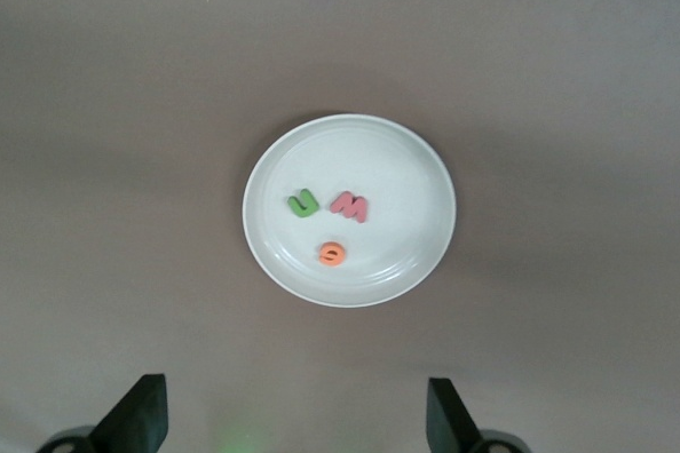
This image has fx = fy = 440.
How far forward until the jaws are level with the plate at pixel 364,156? No need to be exact.
258 millimetres
For a straight-on approach to the plate at pixel 364,156, what lateral and vertical repositioning does the gripper need first? No need to be exact.
Right by 45 millimetres, up by 95 millimetres
